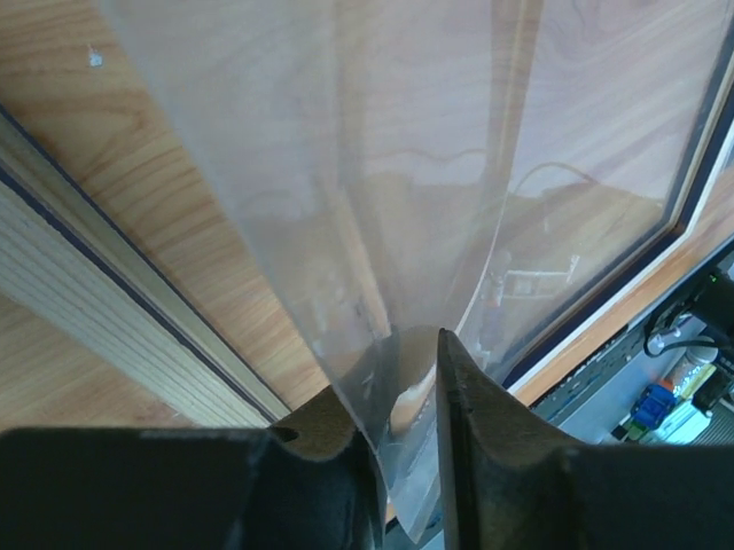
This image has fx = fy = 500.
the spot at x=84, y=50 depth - 102 mm.
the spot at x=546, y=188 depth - 233 mm.
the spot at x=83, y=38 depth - 101 mm.
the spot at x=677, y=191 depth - 336 mm.
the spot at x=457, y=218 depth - 205 mm.
